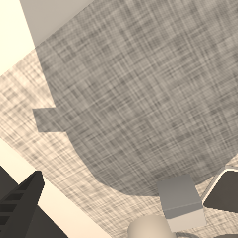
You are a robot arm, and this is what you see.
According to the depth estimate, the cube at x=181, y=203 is 21.8 centimetres from the camera.
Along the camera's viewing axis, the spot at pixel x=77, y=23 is 17.0 centimetres out.
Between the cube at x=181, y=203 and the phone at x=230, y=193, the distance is 8.7 centimetres.
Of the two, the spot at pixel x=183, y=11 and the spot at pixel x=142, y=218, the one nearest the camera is the spot at pixel x=183, y=11.
